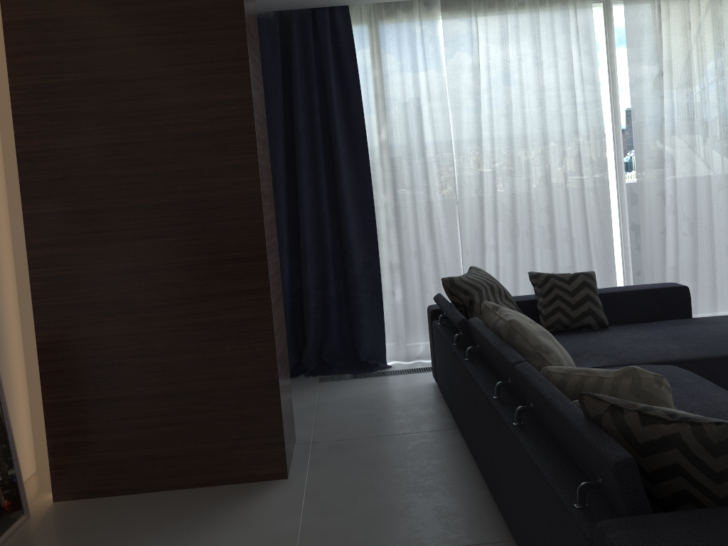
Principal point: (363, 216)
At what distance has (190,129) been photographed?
108 inches

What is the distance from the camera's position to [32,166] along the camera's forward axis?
8.97 ft

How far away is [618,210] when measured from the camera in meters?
4.63

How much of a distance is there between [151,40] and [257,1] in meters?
1.52

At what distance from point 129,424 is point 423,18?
3229 millimetres

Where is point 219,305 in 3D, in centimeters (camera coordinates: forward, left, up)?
(278, 64, -39)

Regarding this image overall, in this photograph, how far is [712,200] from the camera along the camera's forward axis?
14.8ft

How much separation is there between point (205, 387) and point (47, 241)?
0.94 m

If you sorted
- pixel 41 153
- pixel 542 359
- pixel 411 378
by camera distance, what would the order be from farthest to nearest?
1. pixel 411 378
2. pixel 41 153
3. pixel 542 359

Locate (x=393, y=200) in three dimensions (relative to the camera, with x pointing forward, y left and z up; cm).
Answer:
(446, -21, 12)

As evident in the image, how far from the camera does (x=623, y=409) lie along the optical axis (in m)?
1.54

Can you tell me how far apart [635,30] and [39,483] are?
455 cm

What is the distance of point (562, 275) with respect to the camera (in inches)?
152

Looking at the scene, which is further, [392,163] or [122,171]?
[392,163]

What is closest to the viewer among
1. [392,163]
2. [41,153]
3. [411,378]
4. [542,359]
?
[542,359]

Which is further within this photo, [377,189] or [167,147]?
[377,189]

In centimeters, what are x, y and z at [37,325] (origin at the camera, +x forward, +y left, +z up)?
(276, 143, -48)

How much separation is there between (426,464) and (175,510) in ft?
3.60

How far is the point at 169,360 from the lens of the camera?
9.11 feet

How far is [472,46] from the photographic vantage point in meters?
4.43

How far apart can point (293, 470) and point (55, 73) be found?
81.3 inches

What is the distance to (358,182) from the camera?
4431 mm
